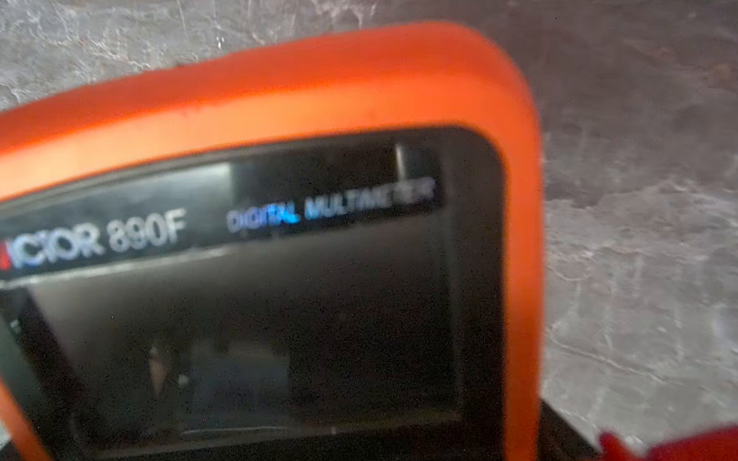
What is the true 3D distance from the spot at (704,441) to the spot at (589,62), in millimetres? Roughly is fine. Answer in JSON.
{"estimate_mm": 169}
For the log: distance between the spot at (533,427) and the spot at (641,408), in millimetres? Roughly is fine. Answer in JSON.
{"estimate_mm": 200}
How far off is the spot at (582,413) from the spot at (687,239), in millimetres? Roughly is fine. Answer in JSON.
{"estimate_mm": 90}
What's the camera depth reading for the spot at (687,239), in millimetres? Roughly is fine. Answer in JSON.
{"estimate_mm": 222}
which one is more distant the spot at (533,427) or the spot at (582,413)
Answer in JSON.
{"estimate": "spot at (582,413)"}
